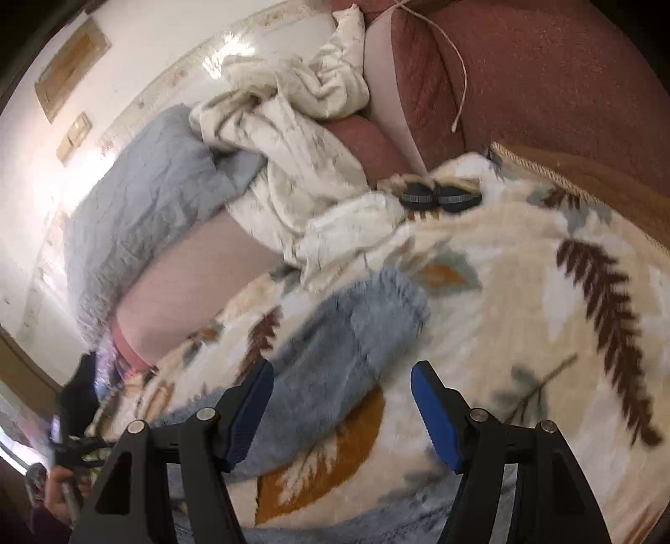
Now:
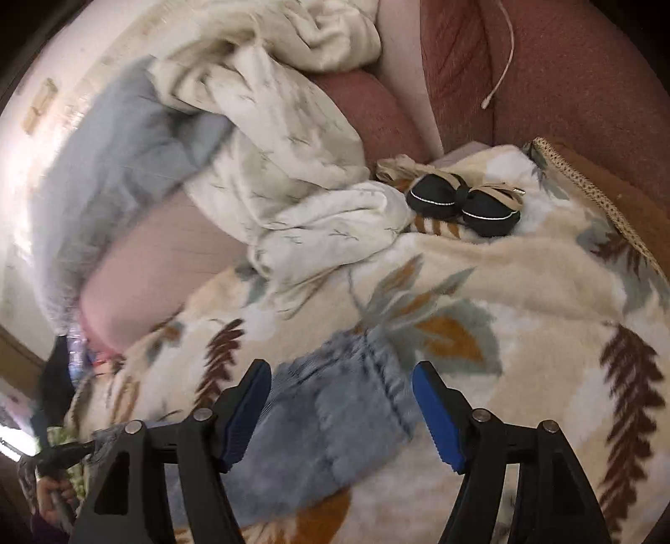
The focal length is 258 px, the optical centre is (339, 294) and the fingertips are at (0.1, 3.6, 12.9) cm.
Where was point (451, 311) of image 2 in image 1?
[438, 259]
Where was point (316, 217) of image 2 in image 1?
[336, 218]
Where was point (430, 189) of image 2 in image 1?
[415, 191]
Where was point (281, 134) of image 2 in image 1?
[306, 162]
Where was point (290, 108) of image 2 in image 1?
[311, 144]
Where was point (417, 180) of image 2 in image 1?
[406, 187]
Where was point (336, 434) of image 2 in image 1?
[367, 335]
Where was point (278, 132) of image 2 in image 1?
[304, 161]
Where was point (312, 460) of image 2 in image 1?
[349, 364]
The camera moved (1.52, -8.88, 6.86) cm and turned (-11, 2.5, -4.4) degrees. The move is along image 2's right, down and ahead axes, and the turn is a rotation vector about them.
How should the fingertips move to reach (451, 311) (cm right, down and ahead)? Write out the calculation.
In image 1: (438, 259)
Lens distortion: small
Corrected for the turn = (438, 259) rotated by (11, -2.5, 4.4) degrees = (434, 215)
Parallax in y = 215 - 311 = -96 px
Pixels from centre = 215 - 294 = -79 px
Depth = (focal length * move down - pixels from centre * move ahead) / parallax = (258 * (-8.88) - (-79) * 6.86) / (-96) = (-2291.04 - (-541.94)) / (-96) = -1749.1 / (-96) = 18.2 cm
Right of the camera ~ 8.5 cm
Down from the camera ~ 1.3 cm
Offset = (right, down, depth) - fingertips = (8.5, 1.3, 18.2) - (0.1, 3.6, 12.9) = (8.4, -2.3, 5.3) cm
Between the fingers? no
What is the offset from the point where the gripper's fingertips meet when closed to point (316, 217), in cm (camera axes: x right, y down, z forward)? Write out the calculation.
In image 1: (336, 218)
Lens distortion: small
Corrected for the turn = (336, 218) rotated by (11, -2.5, 4.4) degrees = (332, 160)
Parallax in y = 160 - 217 = -57 px
Pixels from centre = 160 - 294 = -134 px
Depth = (focal length * move down - pixels from centre * move ahead) / parallax = (258 * (-8.88) - (-134) * 6.86) / (-57) = (-2291.04 - (-919.24)) / (-57) = -1371.8 / (-57) = 24.1 cm
Right of the camera ~ -2.2 cm
Down from the camera ~ -7.4 cm
Offset = (right, down, depth) - fingertips = (-2.2, -7.4, 24.1) - (0.1, 3.6, 12.9) = (-2.3, -11.0, 11.2) cm
Between the fingers? no
